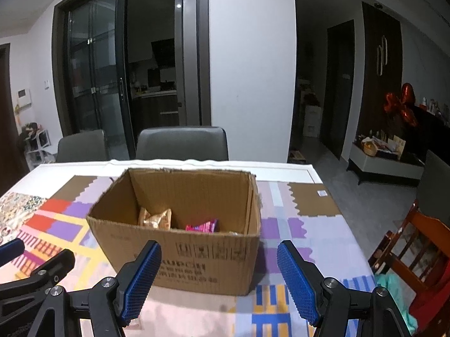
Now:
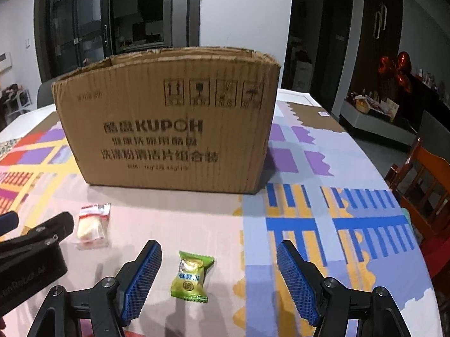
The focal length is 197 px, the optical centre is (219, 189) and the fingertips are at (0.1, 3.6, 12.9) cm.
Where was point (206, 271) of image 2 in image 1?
out of view
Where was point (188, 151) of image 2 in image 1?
[196, 276]
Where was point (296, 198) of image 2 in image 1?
[278, 297]
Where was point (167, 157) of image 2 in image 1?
[181, 277]
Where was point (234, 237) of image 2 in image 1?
[228, 328]
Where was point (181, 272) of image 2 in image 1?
out of view
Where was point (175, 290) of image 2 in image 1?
out of view
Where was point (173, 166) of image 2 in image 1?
[186, 281]
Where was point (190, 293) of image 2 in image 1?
out of view
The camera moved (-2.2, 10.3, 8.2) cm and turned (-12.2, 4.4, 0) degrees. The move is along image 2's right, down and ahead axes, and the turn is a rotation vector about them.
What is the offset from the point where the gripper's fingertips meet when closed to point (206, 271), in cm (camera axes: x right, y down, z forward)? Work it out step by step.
Same point in image 1: out of view, so can't triangulate
Depth ≈ 16.5 cm
Right of the camera ≈ -1.1 cm
Down from the camera ≈ 7.4 cm
From the fingertips = (right, down, depth) − fingertips = (-1.1, 7.4, 16.5) − (0.1, 3.6, 12.9) = (-1.2, 3.8, 3.6) cm
Between the fingers? no
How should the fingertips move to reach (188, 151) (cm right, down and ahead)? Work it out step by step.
Same point in image 1: (196, 276)
Lens distortion: too large to triangulate
Depth ≈ 18.9 cm
Right of the camera = (x − centre x) × depth / focal length = (188 − 219) × 18.9 / 197 = -3.0 cm
Down from the camera = (y − centre y) × depth / focal length = (151 − 189) × 18.9 / 197 = -3.6 cm
From the fingertips = (right, down, depth) − fingertips = (-3.0, -3.6, 18.9) − (0.1, 3.6, 12.9) = (-3.1, -7.2, 6.0) cm
Between the fingers? no
